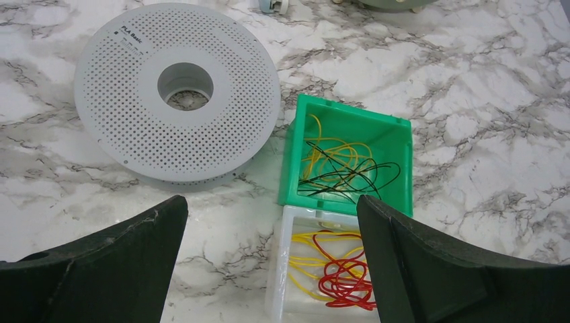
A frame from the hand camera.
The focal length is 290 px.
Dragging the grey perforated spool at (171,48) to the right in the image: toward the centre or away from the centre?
Toward the centre.
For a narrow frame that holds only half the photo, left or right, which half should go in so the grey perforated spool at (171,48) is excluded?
Right.
